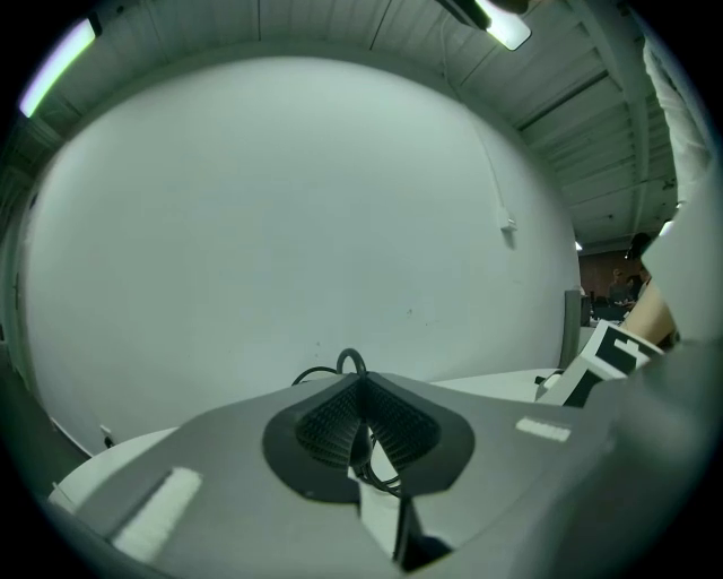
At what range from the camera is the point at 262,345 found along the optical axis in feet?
1.138

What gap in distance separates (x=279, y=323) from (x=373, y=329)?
0.223 meters

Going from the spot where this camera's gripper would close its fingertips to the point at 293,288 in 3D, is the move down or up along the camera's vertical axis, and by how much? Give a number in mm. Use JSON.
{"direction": "up", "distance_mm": 53}

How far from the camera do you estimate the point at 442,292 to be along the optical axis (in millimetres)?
477

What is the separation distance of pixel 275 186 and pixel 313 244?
189 millimetres

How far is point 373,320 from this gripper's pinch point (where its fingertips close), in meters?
0.310

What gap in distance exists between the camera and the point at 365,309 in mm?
414

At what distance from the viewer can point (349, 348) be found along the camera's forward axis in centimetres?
39.9

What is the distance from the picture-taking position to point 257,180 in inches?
13.89

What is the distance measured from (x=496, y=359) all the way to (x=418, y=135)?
919mm

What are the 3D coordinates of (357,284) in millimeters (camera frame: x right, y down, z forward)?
(-10, -11, 411)

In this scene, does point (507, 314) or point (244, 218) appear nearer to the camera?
point (244, 218)

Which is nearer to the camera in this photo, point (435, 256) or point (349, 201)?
point (349, 201)

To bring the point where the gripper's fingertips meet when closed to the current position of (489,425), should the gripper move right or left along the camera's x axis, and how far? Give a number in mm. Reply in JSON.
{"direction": "right", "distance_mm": 37}

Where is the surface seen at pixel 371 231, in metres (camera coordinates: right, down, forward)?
(0.024, -0.149, 0.426)

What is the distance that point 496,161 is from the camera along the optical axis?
2.077ft

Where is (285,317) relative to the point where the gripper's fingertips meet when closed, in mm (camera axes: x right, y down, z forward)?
(-181, 11, 254)

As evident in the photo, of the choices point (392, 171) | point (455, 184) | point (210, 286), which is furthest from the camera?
point (455, 184)

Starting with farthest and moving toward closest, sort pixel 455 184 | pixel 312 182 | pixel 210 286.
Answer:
pixel 455 184 > pixel 312 182 > pixel 210 286

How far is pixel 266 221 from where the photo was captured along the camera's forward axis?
359 mm

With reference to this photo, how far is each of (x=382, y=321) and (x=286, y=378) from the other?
272 mm

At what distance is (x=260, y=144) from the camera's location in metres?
0.354

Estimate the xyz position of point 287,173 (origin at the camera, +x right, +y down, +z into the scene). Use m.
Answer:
(-0.193, -0.301, 0.374)

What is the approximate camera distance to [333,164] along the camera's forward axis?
0.407 m

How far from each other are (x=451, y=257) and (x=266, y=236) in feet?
1.709

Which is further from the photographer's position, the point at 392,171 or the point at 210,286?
the point at 392,171

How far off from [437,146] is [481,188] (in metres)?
0.250
